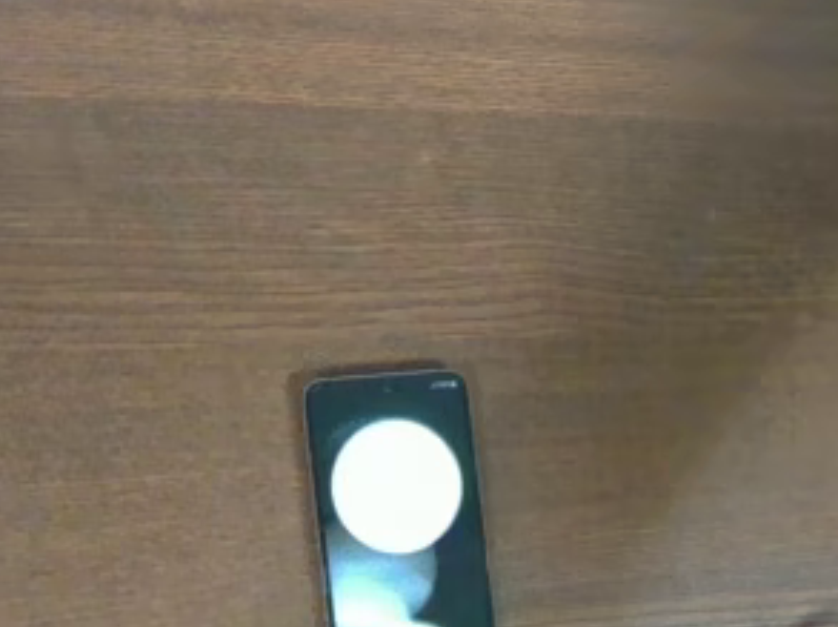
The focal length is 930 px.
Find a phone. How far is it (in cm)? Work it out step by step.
Position in the image: (407, 591)
Endpoints: (323, 580), (485, 560)
Apparent span = sqrt((485 - 323)^2 + (580 - 560)^2) = 163 px
Actual span: about 7.0 cm
Depth = focal length * actual span / apparent span = 930 * 7.0 / 163 = 39.9 cm
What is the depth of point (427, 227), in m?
0.419
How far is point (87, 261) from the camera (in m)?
0.374
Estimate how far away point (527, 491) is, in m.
0.421
